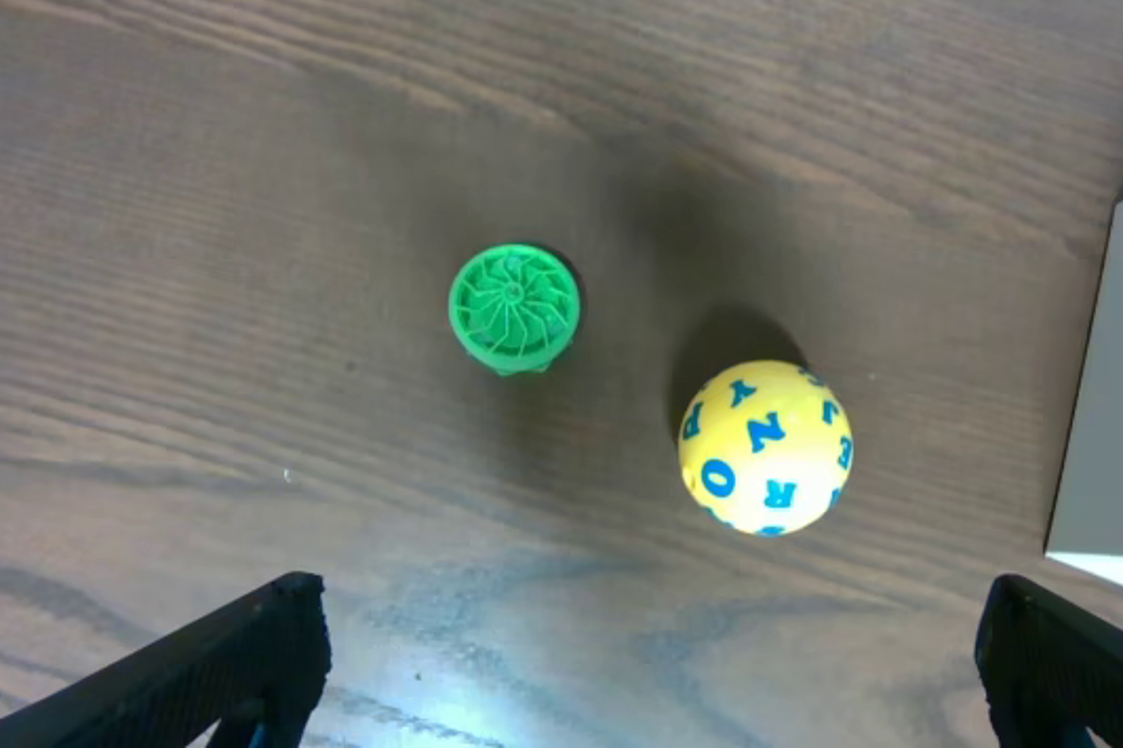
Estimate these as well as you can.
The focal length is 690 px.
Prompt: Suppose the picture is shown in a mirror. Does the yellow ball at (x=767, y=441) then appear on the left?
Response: yes

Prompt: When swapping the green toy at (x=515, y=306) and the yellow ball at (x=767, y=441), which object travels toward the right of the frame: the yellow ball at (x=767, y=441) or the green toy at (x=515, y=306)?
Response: the green toy

